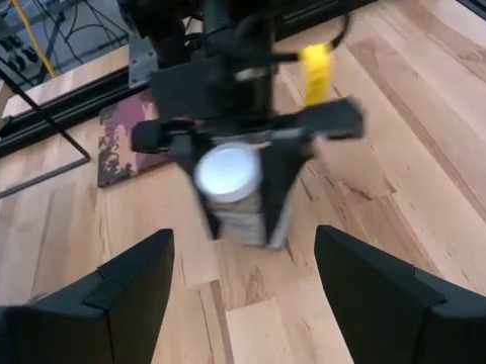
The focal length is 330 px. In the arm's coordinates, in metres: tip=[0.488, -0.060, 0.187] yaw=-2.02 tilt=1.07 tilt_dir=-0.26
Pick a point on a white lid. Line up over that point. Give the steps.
White lid: at (229, 171)
Spot straight below the gripper: (315, 358)
Offset right in the picture ≈ -0.029 m
Offset up in the picture ≈ 0.105 m
Picture right, in the arm's axes = (cos(yaw), sin(yaw)) = (cos(-2.02), sin(-2.02)) = (-0.434, -0.901)
Picture up, in the arm's axes = (-sin(yaw), cos(yaw)) = (0.901, -0.434)
Move = offset right × picture right + offset up × picture up = -0.029 × (-0.434, -0.901) + 0.105 × (0.901, -0.434) = (0.107, -0.019) m
New position = tip + move = (0.488, -0.060) + (0.107, -0.019) = (0.595, -0.079) m
Distance to move = √(0.107² + (-0.019)²) = 0.109 m
Already lined up (within 0.02 m)? 0.109 ≥ 0.02, so no
